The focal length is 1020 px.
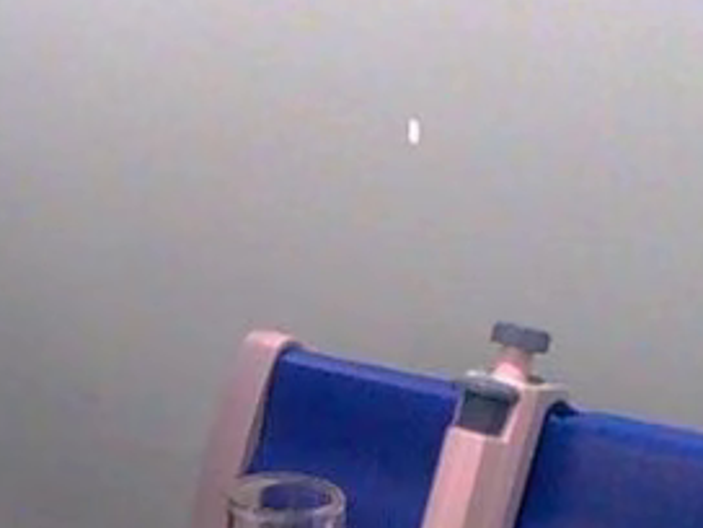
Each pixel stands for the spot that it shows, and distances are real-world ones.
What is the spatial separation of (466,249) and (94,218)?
285mm

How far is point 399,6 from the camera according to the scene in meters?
0.504

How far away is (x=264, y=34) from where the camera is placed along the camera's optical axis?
560 millimetres

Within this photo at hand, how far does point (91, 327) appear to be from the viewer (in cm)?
67.5

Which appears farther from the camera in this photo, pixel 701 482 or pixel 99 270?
pixel 99 270

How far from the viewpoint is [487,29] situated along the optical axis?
0.474m

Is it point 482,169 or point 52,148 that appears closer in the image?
point 482,169

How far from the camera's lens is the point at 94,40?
65.3 cm

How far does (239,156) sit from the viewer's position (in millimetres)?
577

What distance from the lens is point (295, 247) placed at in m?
0.555

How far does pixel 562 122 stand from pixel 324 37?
0.142 metres

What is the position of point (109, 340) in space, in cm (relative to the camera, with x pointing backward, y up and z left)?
(-66.4, -5.0, 16.1)

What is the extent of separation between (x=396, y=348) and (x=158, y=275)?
185mm

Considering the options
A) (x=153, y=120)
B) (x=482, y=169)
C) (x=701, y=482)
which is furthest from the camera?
(x=153, y=120)

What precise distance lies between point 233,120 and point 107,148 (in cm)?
11.6

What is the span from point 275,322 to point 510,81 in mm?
186

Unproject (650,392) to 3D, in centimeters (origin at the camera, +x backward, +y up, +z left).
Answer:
(-43.3, -5.4, -12.2)

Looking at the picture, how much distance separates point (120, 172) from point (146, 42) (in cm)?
8.1

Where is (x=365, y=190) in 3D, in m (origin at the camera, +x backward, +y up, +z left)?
(-0.522, 0.036, -0.006)

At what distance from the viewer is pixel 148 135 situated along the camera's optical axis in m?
0.624

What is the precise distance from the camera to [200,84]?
59.3cm

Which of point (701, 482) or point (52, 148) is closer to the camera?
point (701, 482)

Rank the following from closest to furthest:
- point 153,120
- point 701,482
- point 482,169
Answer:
1. point 701,482
2. point 482,169
3. point 153,120
